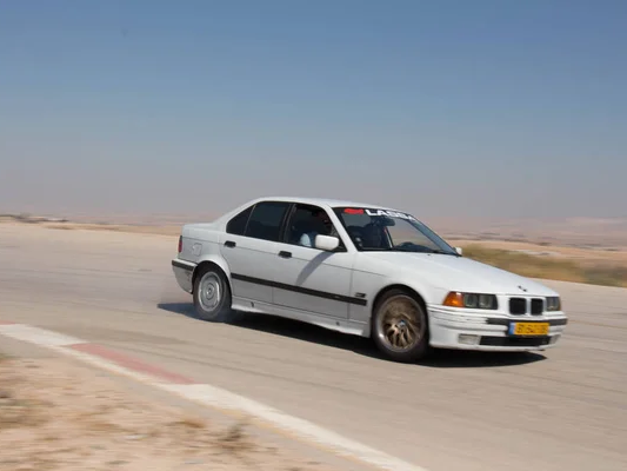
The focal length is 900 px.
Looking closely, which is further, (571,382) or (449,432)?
(571,382)

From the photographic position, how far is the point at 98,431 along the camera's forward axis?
520cm

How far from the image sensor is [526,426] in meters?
6.34

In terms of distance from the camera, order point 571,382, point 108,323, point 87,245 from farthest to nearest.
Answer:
point 87,245
point 108,323
point 571,382

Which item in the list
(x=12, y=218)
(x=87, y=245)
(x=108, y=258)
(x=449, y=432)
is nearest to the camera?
(x=449, y=432)

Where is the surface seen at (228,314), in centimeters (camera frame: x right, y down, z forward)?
(-100, 94, 1065)

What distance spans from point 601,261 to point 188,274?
2412 centimetres

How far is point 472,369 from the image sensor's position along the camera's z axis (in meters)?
8.53

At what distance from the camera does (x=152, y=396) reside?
636 cm

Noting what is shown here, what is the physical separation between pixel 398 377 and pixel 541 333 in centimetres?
168

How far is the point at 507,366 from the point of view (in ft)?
28.7

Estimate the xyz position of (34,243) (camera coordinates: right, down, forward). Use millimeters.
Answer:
(-8331, 229, 26931)

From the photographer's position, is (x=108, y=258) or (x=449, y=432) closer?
(x=449, y=432)

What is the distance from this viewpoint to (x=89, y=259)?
2094cm

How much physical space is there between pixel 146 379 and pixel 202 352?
5.29 feet

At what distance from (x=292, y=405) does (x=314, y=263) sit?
313 centimetres

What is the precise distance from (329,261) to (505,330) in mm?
1990

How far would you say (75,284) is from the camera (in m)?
15.0

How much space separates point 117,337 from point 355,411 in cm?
355

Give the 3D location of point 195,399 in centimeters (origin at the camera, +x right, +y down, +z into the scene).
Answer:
(-84, 117, 639)

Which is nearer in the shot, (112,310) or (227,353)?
(227,353)

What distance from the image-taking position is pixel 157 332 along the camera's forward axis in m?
9.73

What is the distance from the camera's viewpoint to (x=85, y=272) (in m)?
17.4
